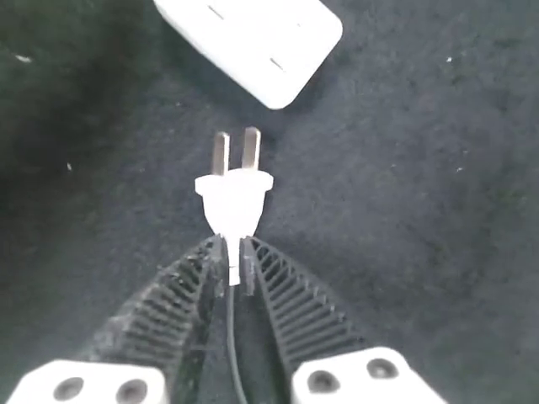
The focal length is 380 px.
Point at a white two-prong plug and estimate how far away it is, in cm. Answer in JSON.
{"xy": [232, 194], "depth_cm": 11.4}
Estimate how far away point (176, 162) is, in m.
0.126
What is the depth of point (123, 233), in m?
0.129
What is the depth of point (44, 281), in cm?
12.9
